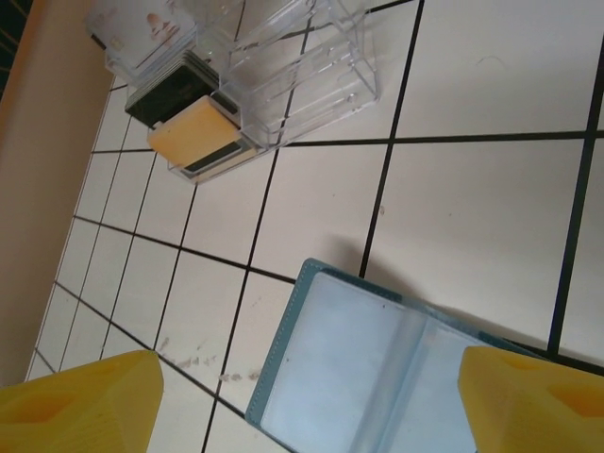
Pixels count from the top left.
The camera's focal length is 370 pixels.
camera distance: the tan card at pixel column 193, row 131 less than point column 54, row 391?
no

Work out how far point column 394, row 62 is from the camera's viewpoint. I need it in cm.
Point column 394, row 62 is at a depth of 24.2 centimetres.

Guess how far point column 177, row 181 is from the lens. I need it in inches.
Point column 177, row 181 is at a depth of 15.0 inches.

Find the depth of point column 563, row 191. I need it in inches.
The camera sees point column 563, row 191 at a depth of 6.6 inches.

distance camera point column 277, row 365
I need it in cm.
From where the picture was taken, point column 277, row 365 is about 21.1 centimetres away.

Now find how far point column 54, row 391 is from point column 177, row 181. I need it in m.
The straight-line distance between point column 177, row 181 and point column 54, row 391 is 0.331 metres.

